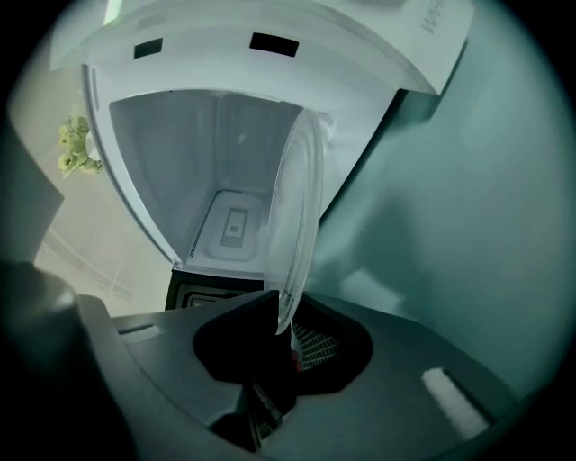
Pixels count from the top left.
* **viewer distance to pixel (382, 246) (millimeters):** 87
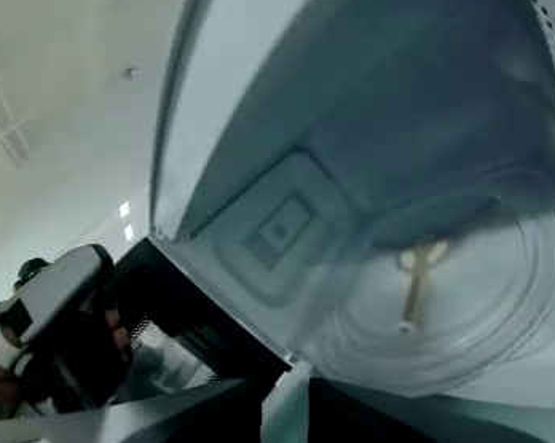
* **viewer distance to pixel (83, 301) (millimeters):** 126
